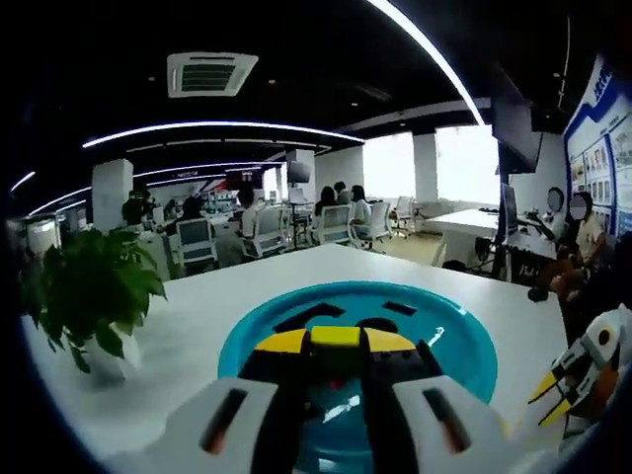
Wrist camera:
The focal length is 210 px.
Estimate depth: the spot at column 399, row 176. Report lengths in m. 4.85 m
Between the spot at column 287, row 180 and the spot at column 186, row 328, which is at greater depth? the spot at column 287, row 180
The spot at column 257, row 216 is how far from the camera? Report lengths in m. 2.32 m
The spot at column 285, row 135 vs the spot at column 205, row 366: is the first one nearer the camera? no
